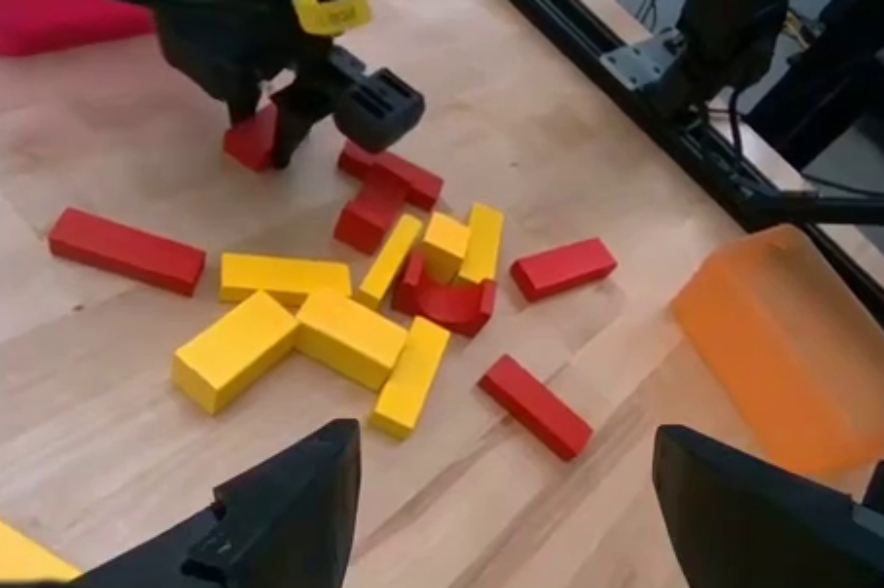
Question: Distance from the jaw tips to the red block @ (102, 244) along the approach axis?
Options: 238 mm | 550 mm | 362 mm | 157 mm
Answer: 238 mm

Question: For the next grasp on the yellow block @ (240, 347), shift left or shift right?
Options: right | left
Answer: left

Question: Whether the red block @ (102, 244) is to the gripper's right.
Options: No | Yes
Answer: No

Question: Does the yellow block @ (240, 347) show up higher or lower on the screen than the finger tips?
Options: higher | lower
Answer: higher

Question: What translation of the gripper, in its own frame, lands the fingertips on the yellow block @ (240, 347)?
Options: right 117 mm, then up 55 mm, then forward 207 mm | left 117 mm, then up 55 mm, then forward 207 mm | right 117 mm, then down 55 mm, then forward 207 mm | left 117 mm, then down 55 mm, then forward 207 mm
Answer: left 117 mm, then down 55 mm, then forward 207 mm

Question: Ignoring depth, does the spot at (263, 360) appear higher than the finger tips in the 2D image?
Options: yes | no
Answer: yes

